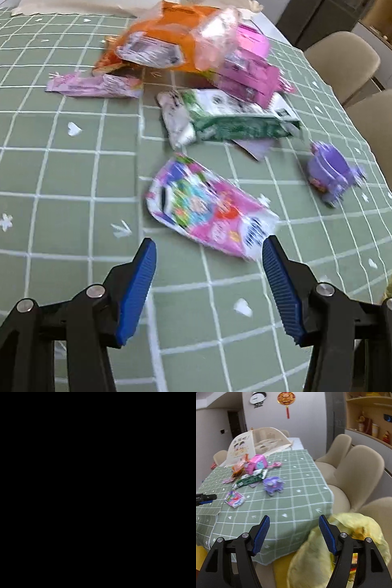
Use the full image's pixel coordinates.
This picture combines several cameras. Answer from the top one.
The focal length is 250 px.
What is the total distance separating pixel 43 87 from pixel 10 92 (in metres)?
0.045

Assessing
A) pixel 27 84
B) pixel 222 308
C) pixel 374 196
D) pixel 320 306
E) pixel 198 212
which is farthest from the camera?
pixel 374 196

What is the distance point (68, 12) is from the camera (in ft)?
1.083

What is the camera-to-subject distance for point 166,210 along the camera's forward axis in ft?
0.644

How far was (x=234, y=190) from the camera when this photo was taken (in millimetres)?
224

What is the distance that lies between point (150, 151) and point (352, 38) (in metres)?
1.174

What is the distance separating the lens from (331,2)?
105.3 centimetres

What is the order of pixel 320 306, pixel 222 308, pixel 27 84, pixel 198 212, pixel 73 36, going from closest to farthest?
pixel 320 306 → pixel 222 308 → pixel 198 212 → pixel 27 84 → pixel 73 36

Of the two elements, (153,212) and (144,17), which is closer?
(153,212)

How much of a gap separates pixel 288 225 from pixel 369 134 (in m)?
0.711

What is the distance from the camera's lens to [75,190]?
0.190m

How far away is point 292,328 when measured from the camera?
0.224 feet

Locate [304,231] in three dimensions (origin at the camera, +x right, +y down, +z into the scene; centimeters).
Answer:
(11.4, 3.8, 24.3)

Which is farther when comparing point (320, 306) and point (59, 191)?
point (59, 191)

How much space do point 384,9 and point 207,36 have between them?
1.444 m

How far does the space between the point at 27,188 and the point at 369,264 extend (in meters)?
0.377

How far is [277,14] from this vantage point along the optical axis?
5.219 ft

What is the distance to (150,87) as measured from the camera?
0.278 m

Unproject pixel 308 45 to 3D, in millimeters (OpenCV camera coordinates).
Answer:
(753, -1019, 1332)

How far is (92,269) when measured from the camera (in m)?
0.165

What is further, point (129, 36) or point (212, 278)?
point (129, 36)

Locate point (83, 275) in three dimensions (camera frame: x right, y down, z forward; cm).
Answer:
(-8.1, 5.8, 16.0)

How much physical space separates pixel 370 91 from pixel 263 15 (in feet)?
2.090
